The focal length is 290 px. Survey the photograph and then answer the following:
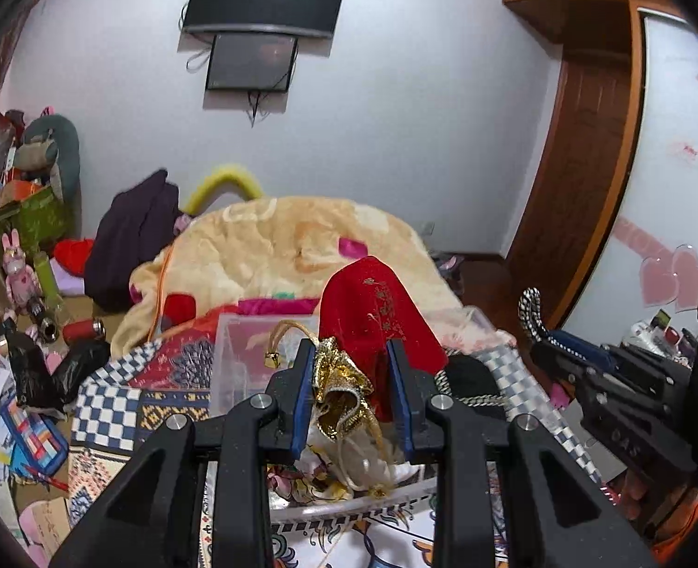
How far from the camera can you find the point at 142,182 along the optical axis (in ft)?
2.284

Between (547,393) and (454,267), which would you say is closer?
(547,393)

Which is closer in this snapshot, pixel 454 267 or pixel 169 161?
pixel 169 161

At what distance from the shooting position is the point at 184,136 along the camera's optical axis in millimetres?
1101

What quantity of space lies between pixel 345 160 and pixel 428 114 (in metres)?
0.578

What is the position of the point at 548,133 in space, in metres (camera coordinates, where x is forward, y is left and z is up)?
(1.607, -1.571, 1.165)

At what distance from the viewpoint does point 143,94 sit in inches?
34.69

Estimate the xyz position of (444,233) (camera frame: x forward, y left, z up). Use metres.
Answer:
(1.970, -0.692, 0.362)

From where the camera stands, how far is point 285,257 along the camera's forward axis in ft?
2.229

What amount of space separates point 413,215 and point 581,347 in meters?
1.745

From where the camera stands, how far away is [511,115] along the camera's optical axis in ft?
5.048

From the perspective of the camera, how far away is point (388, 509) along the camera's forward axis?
0.172 m

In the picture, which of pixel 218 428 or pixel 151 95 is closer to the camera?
pixel 218 428

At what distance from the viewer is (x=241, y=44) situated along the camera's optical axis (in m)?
0.876

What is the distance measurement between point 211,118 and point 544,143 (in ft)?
7.616

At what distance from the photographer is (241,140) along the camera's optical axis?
1.221m

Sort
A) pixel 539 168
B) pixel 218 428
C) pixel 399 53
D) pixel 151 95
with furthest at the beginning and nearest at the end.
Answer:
pixel 539 168, pixel 399 53, pixel 151 95, pixel 218 428

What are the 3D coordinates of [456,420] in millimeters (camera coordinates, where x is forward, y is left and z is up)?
(69, -30, -38)

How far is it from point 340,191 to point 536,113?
169.9 cm

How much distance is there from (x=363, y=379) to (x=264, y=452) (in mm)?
50

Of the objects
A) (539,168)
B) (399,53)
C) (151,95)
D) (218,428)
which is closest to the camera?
(218,428)

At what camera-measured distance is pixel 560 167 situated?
1.577 meters

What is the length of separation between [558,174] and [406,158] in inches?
48.56
